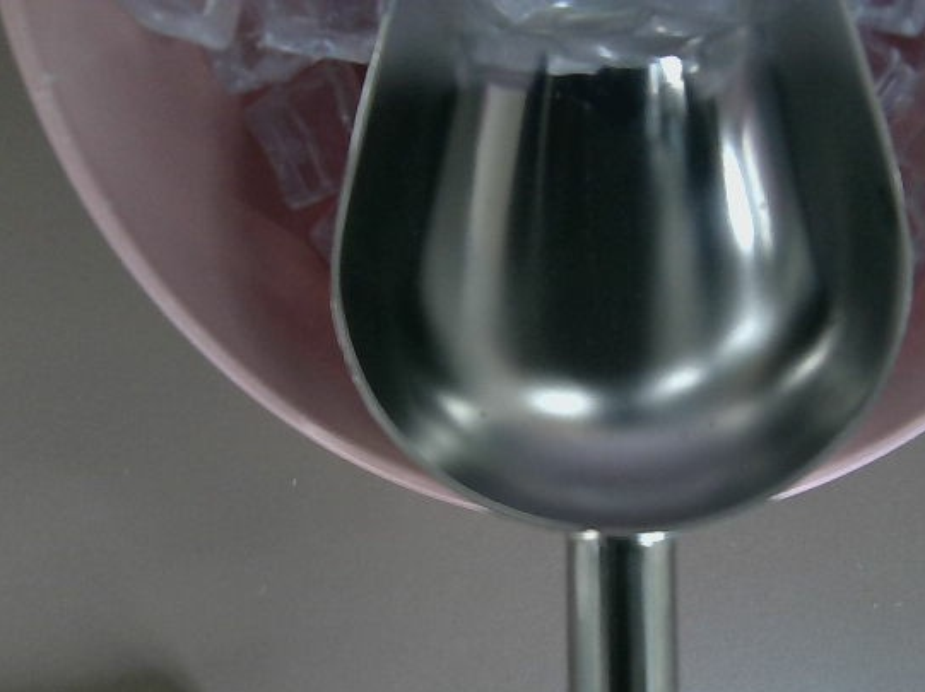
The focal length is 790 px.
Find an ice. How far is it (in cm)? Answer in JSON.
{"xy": [281, 115], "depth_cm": 18.3}
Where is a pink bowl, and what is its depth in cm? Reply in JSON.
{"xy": [156, 152], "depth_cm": 16.0}
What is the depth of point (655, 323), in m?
0.13
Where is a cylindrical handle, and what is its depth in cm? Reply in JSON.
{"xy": [623, 658], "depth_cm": 11.2}
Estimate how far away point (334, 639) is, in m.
0.26
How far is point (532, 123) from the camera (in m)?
0.14
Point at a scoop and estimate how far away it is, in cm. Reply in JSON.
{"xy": [623, 282], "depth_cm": 13.2}
